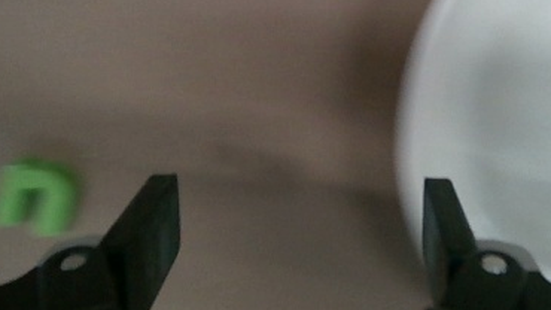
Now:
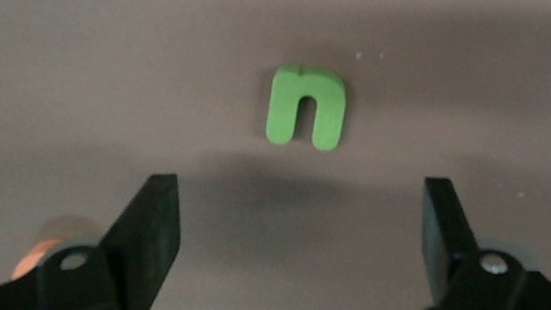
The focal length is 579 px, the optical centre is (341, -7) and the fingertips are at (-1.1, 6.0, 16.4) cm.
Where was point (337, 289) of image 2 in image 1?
out of view
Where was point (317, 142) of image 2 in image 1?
[37, 230]
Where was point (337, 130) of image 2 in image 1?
[61, 220]
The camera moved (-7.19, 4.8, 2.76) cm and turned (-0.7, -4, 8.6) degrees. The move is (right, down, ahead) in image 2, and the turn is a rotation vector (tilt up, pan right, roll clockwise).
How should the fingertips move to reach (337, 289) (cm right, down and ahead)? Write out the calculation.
Same point in image 1: out of view, so can't triangulate
Depth ≈ 19.6 cm
Right of the camera = (x - centre x) × depth / focal length = (337 - 341) × 19.6 / 579 = -0.1 cm
Down from the camera = (y - centre y) × depth / focal length = (289 - (-7)) × 19.6 / 579 = 10.0 cm
From the fingertips = (right, down, depth) - fingertips = (-0.1, 10.0, 19.6) - (-1.1, 6.0, 16.4) = (1.0, 4.0, 3.2) cm
If I closed now, would that point be between the fingertips? no
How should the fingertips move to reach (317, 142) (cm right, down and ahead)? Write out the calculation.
Same point in image 1: (37, 230)
Lens distortion: small
Corrected for the turn = (37, 230) rotated by (0.7, 4, -8.6) degrees = (124, 253)
Disparity in x = 124 - 317 = -193 px
Pixels from centre = 124 - 341 = -217 px
Depth = (focal length × move right - pixels from centre × move ahead) / disparity = (579 × (-7.19) - (-217) × 2.76) / (-193) = (-4163.01 - (-598.92)) / (-193) = -3564.09 / (-193) = 18.5 cm
Right of the camera = (x - centre x) × depth / focal length = (317 - 341) × 18.5 / 579 = -0.8 cm
Down from the camera = (y - centre y) × depth / focal length = (142 - (-7)) × 18.5 / 579 = 4.8 cm
From the fingertips = (right, down, depth) - fingertips = (-0.8, 4.8, 18.5) - (-1.1, 6.0, 16.4) = (0.3, -1.2, 2.1) cm
If I closed now, would that point be between the fingertips? no
